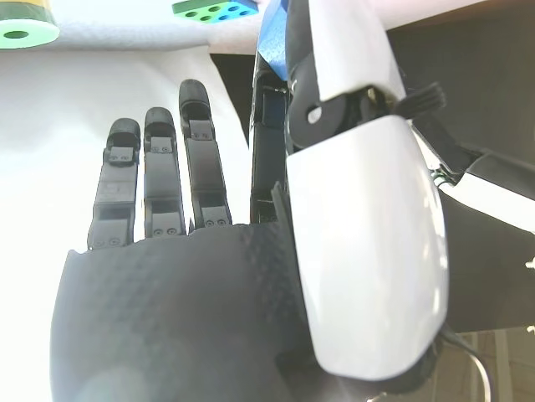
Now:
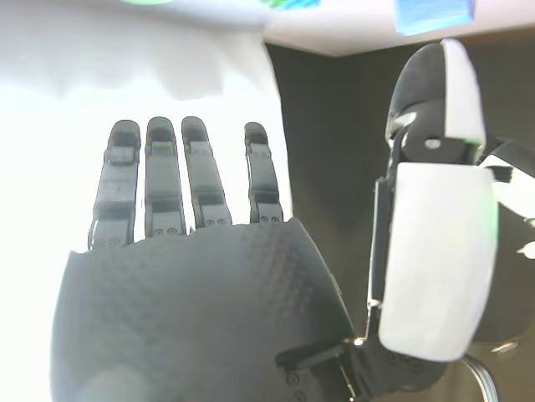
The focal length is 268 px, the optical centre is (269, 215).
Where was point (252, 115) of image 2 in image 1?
hidden
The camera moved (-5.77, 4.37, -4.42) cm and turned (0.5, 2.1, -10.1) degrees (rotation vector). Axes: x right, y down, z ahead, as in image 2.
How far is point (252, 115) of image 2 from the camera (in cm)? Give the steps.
Match in image 1: hidden, so can't triangulate
Depth by eye ≈ 46.5 cm
